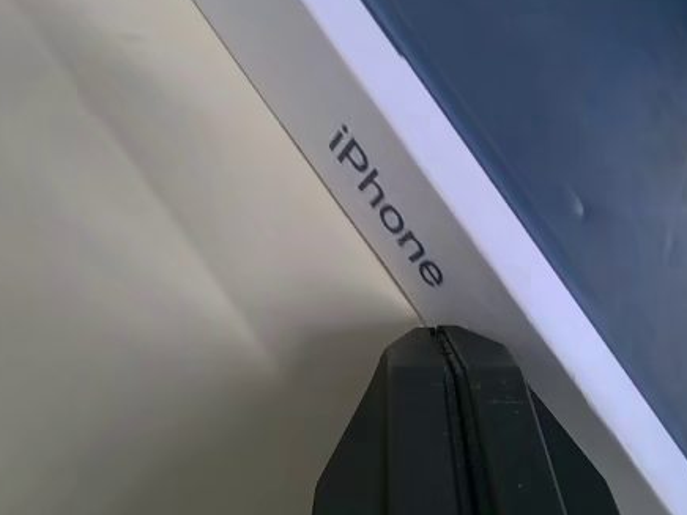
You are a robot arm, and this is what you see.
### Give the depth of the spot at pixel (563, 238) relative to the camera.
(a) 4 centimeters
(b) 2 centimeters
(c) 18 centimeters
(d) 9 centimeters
d

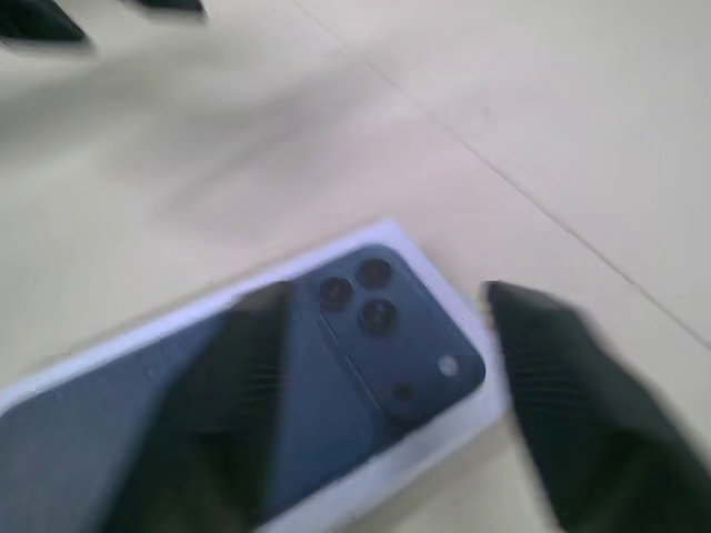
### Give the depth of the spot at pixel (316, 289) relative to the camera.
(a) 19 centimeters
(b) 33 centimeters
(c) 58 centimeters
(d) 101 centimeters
a

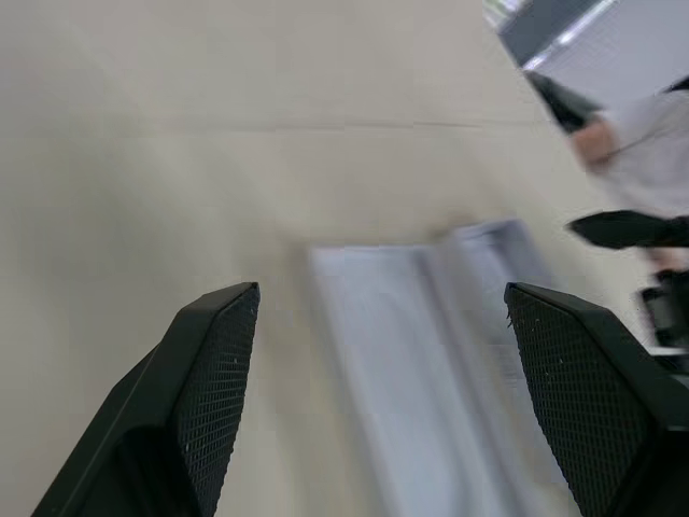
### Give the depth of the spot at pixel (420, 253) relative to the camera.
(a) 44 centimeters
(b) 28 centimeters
b

